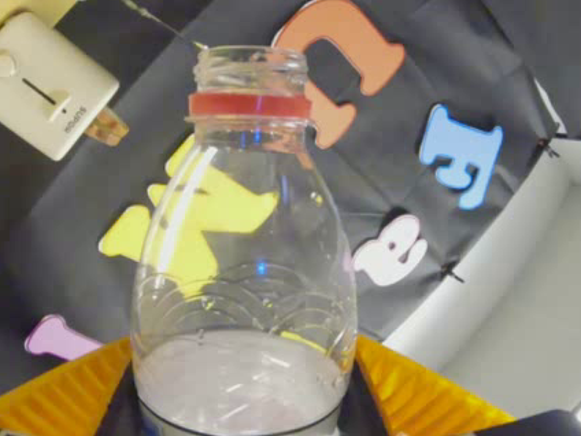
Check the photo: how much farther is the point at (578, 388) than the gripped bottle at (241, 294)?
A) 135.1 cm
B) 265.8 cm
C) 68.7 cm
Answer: A
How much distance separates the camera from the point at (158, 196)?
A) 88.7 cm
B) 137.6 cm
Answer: A
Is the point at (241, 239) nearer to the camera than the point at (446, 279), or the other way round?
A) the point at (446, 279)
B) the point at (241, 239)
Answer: B
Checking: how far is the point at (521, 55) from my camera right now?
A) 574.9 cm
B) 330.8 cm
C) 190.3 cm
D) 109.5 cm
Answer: D
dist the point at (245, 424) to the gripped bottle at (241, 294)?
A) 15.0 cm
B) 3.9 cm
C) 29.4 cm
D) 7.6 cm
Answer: B
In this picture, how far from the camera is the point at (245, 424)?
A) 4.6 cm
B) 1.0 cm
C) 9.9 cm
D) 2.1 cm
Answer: C
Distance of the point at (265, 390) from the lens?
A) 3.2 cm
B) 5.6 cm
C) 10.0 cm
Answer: C
